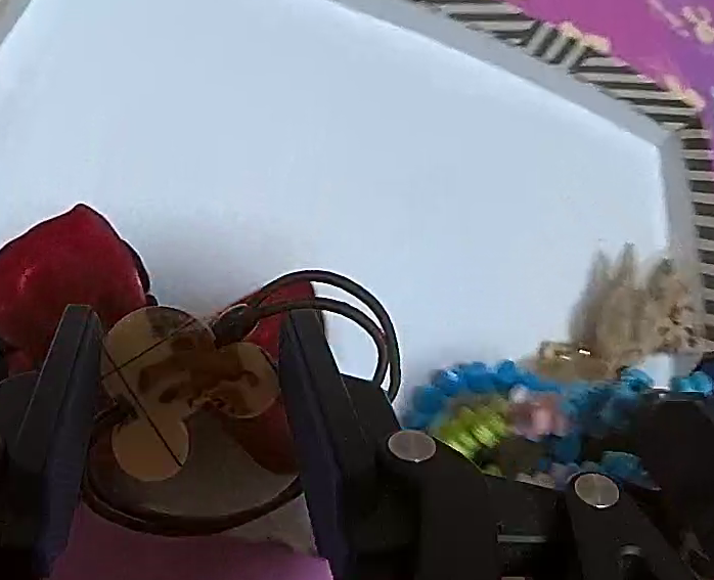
What's the range from the camera to the surface at (7, 35) (cm)? Roughly is fine.
20cm
I want the depth gap: how far behind the surface at (7, 477) is the surface at (667, 312) (cm)? Roughly is fine.
17cm
Work out how far the surface at (667, 312) is from the surface at (84, 87). Use cm. Roughly is fine.
25cm
Which object has the greater depth, the surface at (314, 110) or the surface at (84, 87)?
The surface at (314, 110)
How far is the surface at (17, 12) from the surface at (7, 477) (cm)? Roughly is fine.
21cm
